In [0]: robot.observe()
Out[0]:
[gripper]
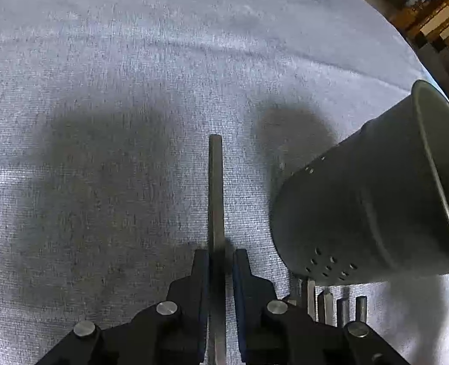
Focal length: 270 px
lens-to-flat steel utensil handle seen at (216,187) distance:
5.4 inches
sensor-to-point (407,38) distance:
80.6 inches
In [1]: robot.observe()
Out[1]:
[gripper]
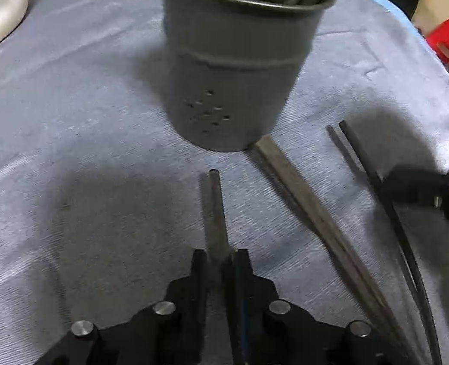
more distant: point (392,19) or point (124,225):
point (392,19)
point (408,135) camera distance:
7.3 inches
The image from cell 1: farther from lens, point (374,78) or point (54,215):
point (374,78)
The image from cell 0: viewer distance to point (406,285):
6.8 inches
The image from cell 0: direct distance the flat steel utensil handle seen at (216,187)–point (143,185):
1.5 inches
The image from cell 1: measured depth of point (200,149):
6.0 inches
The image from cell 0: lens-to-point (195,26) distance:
7.2 inches
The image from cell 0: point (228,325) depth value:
4.7 inches
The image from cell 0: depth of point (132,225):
4.7 inches
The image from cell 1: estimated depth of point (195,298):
3.3 inches
